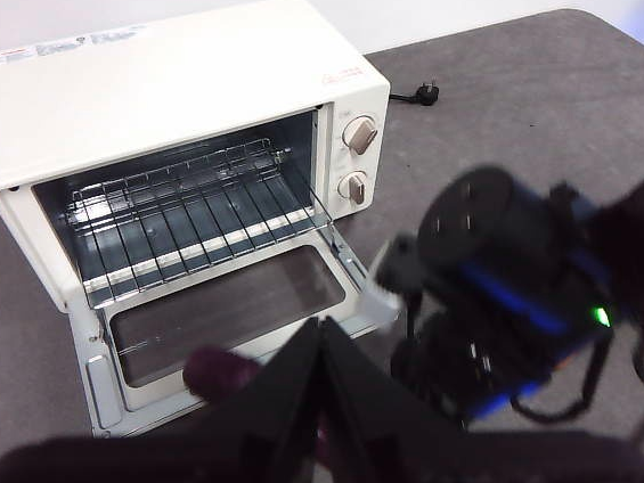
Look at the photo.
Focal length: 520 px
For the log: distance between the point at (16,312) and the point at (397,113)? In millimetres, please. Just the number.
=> 586
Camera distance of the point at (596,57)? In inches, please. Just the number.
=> 36.9
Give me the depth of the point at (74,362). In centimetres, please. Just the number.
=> 52.3
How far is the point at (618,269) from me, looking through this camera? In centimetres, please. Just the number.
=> 27.1
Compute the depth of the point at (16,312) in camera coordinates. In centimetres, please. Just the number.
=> 55.7
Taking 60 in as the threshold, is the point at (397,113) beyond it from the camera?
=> no
